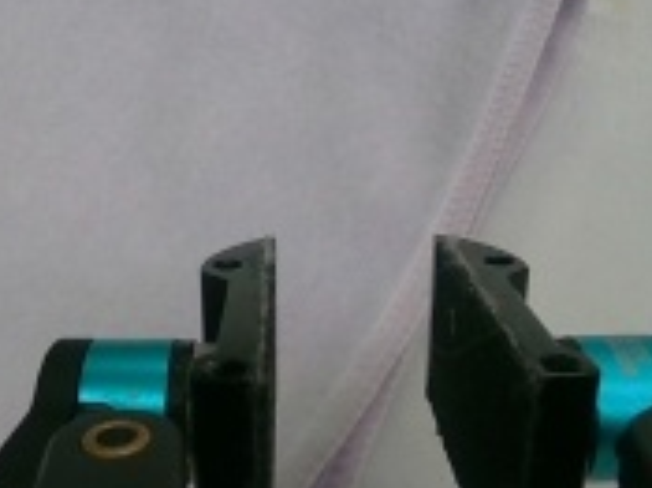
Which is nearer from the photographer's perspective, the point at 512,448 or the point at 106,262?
the point at 512,448

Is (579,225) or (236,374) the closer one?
(236,374)

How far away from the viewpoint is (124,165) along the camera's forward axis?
0.187m

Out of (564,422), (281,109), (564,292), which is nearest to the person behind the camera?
(564,422)

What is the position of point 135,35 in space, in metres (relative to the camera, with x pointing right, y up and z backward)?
(-0.050, 0.055, -0.213)

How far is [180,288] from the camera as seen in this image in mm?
163

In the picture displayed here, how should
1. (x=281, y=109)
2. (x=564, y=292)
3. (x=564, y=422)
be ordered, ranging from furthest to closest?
(x=281, y=109) > (x=564, y=292) > (x=564, y=422)

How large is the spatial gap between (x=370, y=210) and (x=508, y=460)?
94 mm

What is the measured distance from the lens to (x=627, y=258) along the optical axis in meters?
0.164

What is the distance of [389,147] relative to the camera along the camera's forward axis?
0.175 m

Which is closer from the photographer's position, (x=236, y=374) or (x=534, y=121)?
(x=236, y=374)

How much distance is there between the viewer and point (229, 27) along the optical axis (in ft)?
0.681

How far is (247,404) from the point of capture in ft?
0.233

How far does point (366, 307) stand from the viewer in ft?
0.484

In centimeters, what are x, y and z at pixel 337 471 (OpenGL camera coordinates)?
(0.2, -4.0, -14.0)

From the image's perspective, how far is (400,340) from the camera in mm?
138

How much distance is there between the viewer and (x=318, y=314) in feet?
0.497

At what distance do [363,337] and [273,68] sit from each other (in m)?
0.082

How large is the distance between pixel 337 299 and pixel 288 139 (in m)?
0.046

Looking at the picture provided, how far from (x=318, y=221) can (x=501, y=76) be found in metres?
0.053

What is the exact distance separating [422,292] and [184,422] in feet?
0.262

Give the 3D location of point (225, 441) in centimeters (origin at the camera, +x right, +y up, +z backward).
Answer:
(-0.9, -1.8, -7.2)

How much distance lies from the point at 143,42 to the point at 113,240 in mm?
64
